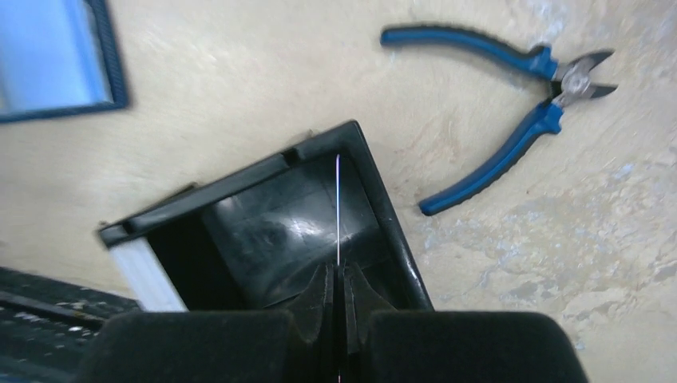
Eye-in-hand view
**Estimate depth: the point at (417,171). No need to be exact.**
About 25 cm

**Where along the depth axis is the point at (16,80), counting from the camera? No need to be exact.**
About 22 cm

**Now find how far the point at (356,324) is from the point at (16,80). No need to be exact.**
About 27 cm

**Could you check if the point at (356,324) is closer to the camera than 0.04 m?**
No

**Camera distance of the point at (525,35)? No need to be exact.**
About 23 cm

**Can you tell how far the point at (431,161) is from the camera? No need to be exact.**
About 25 cm

